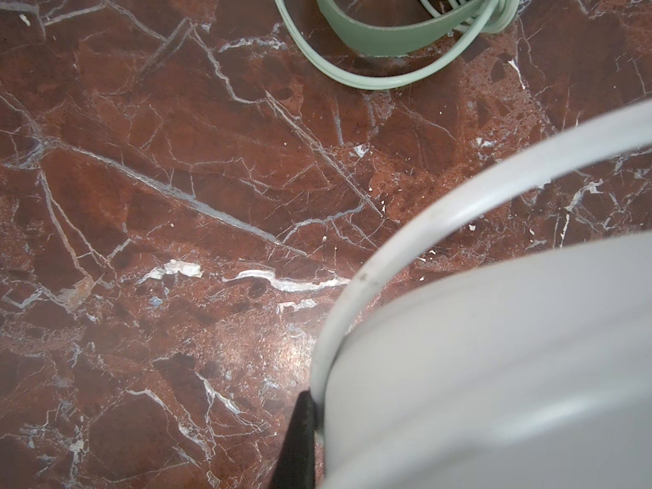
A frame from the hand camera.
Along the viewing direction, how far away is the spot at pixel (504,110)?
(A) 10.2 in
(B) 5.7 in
(A) 10.2 in

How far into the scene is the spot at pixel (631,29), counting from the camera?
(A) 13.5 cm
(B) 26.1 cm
(B) 26.1 cm

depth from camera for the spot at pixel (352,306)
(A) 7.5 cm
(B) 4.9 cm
(A) 7.5 cm

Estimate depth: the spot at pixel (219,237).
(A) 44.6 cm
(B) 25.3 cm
(B) 25.3 cm

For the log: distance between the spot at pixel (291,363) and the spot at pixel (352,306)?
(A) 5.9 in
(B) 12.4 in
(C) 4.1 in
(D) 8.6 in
(D) 8.6 in

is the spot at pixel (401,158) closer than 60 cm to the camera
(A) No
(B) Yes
(B) Yes

